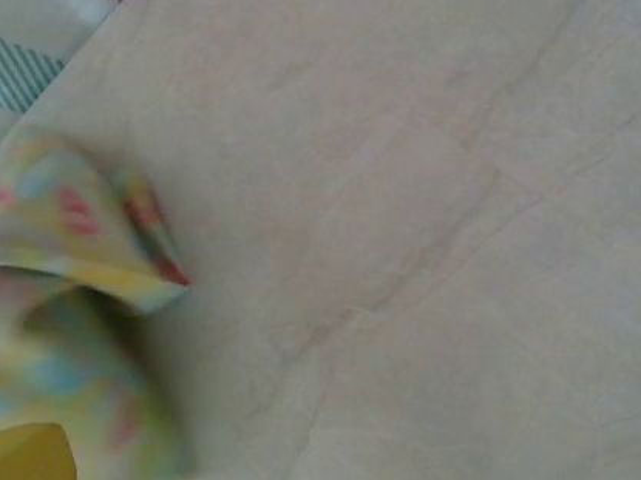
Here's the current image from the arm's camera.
Query: Depth of the spot at (x=252, y=419) from the viewer, in cm? Reply in plain English.
Result: Roughly 34.0 cm from the viewpoint.
Query: Need depth of the spot at (x=598, y=398) from the camera. Answer in cm. Reply in plain English.
Result: It's 22.1 cm away.
Query: What is the distance between the spot at (x=567, y=54) and the spot at (x=315, y=436), measured point to point, in cm? Reply in plain English.
Result: roughly 21.5 cm
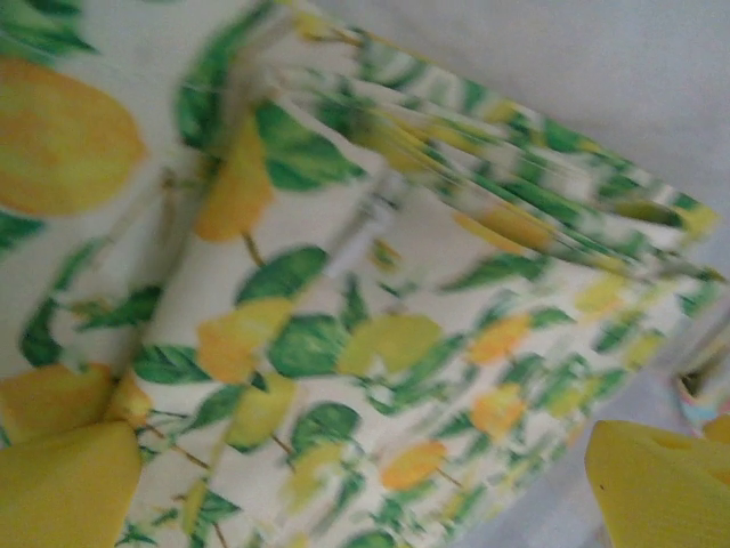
Query: Depth of the spot at (x=201, y=156) from the viewer, in cm? Reply in plain English.
Result: Roughly 8.0 cm from the viewpoint.
Query: Need depth of the spot at (x=311, y=88) from the camera. Answer in cm. Reply in plain English.
Result: It's 8.6 cm away.
Query: What is the distance between the spot at (x=380, y=97) and the spot at (x=132, y=293), measured point to point, in cm? Reply in plain English.
Result: roughly 6.4 cm
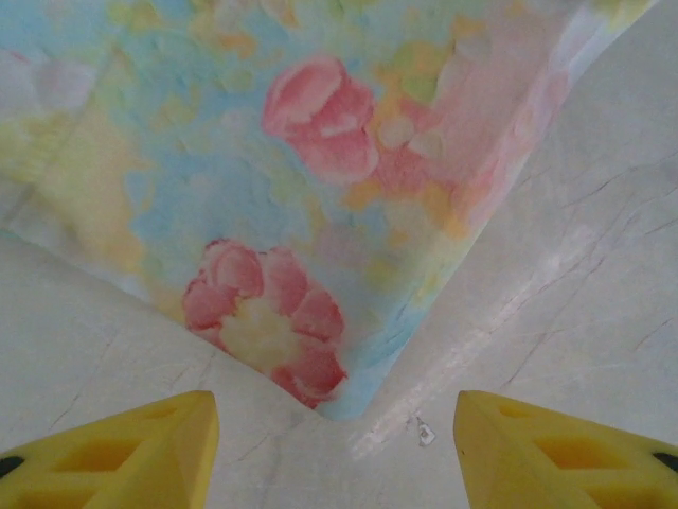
Query: Depth of the spot at (x=16, y=439) from the viewer, in cm? Reply in plain English.
Result: Roughly 14.3 cm from the viewpoint.
Query: Need depth of the spot at (x=600, y=350) from the camera. Answer in cm. Reply in plain English.
Result: It's 15.0 cm away.
Query: What is the distance between the spot at (x=201, y=77) and the spot at (x=600, y=350), measured point to point, in cm? Reply in plain English.
Result: roughly 16.5 cm
